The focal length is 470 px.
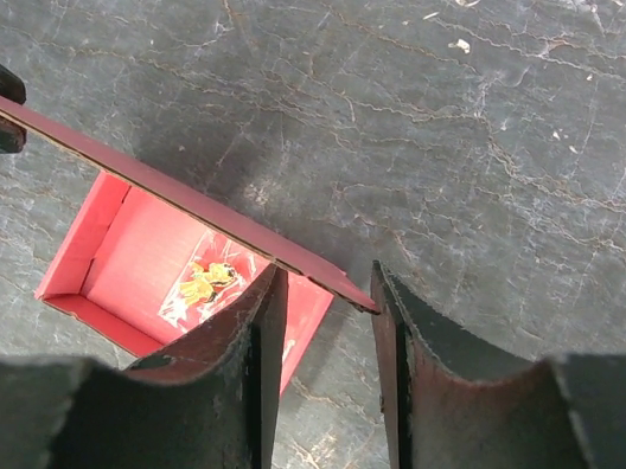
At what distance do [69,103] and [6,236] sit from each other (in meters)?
0.082

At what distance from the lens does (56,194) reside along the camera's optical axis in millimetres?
260

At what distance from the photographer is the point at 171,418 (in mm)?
51

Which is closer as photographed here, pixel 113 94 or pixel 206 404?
pixel 206 404

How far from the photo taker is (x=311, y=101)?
239 mm

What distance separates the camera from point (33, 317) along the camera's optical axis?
25.9 cm

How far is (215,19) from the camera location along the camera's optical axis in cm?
24.9

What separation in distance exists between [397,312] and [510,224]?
0.141 m

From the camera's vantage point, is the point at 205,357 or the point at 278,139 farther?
the point at 278,139

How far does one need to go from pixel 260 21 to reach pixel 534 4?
0.464 feet

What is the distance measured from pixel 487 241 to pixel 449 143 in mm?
51

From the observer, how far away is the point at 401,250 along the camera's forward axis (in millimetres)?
229

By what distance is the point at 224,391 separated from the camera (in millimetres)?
74

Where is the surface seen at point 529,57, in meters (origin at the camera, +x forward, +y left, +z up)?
(0.222, -0.108, 0.088)

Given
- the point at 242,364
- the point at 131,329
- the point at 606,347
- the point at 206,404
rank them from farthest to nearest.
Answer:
the point at 131,329 > the point at 606,347 > the point at 242,364 > the point at 206,404

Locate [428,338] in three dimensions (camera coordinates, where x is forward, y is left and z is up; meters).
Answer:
(0.086, -0.022, -0.019)

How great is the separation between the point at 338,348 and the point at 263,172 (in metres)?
0.097

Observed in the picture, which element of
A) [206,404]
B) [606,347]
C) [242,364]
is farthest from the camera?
[606,347]

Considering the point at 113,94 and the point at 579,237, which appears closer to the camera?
the point at 579,237

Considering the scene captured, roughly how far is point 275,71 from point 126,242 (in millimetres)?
120

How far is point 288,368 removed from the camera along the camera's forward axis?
0.753 ft

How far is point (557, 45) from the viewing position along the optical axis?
0.721 feet

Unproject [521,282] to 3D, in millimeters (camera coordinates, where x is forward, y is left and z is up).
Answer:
(219, -100, -23)
